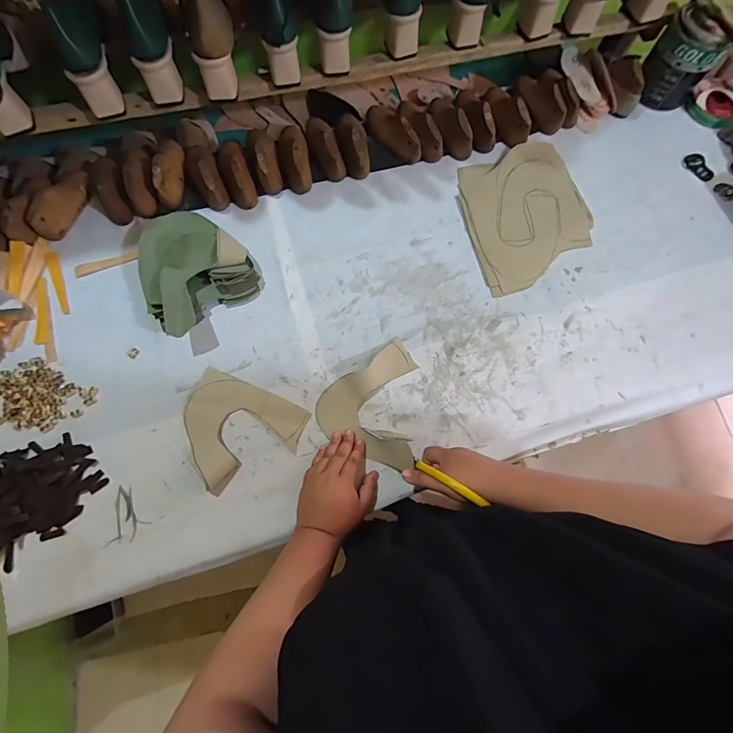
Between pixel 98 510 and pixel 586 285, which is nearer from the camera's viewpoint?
pixel 98 510

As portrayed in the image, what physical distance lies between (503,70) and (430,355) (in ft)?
2.731

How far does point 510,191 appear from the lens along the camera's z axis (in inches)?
26.95

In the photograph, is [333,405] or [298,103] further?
[298,103]

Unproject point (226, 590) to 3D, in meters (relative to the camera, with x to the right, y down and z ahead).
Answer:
(-0.444, 0.711, 1.214)

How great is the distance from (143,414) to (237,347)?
0.570ft

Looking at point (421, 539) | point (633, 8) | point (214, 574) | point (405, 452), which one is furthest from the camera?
point (214, 574)

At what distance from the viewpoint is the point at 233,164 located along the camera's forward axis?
63.4 cm

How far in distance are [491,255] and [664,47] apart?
19.64 inches

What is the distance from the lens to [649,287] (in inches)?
25.61

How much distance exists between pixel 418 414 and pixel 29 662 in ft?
4.756

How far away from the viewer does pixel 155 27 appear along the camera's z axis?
0.543 metres

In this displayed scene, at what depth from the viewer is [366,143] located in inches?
27.51

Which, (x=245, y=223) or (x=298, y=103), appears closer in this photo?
(x=245, y=223)

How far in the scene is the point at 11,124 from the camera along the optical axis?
0.555m

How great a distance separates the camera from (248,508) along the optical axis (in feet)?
1.824

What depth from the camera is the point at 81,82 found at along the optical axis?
0.542 meters

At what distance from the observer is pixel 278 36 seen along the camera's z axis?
545 millimetres

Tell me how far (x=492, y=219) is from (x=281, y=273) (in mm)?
381

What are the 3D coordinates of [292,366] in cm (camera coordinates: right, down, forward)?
(-11.9, 0.0, 61.1)

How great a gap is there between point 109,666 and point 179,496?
107.5 cm

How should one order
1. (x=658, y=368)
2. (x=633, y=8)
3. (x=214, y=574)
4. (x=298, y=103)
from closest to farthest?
(x=658, y=368), (x=633, y=8), (x=298, y=103), (x=214, y=574)

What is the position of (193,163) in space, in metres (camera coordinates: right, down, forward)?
(-0.300, -0.352, 0.661)
